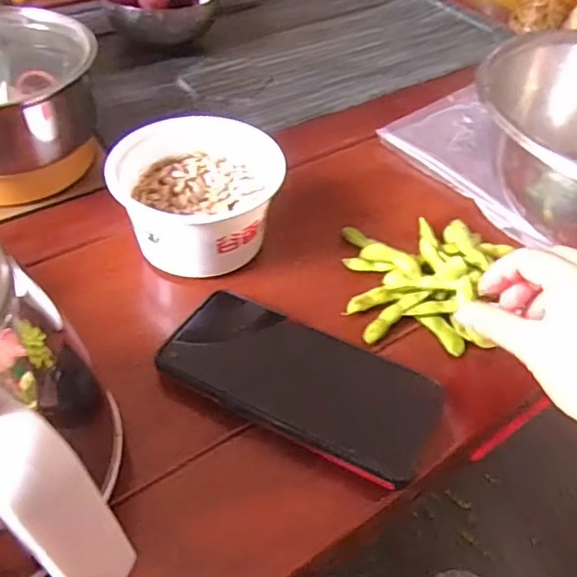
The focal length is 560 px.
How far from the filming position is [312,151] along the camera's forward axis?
51.2cm

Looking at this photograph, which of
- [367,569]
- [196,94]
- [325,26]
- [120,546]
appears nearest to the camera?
[120,546]

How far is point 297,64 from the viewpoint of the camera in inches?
26.02

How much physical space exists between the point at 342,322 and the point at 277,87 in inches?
13.33

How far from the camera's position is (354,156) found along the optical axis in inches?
20.23

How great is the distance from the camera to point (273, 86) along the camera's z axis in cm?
61.6

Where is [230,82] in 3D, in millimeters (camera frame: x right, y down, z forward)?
(-63, -225, 618)

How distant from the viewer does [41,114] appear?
0.428 meters

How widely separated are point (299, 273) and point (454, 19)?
0.535m

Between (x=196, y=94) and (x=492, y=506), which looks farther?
(x=492, y=506)

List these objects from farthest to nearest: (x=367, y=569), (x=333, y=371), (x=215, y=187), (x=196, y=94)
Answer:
(x=367, y=569), (x=196, y=94), (x=333, y=371), (x=215, y=187)

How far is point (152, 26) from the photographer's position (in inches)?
24.40

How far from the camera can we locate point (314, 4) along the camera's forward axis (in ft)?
2.637

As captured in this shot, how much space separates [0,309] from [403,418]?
1.144ft

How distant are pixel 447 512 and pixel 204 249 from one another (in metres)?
0.851

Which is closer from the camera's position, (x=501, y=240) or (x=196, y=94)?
(x=501, y=240)

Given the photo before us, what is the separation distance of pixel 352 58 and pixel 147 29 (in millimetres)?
239

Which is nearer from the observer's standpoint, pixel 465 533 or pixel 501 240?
pixel 501 240

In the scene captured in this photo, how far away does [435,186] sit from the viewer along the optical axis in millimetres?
489

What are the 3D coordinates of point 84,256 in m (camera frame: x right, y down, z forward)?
(-0.151, -0.024, 0.417)

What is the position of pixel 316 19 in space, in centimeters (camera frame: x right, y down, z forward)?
(3.8, -36.5, 76.6)

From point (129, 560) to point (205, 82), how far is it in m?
0.510

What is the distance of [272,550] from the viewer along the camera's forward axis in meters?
0.274
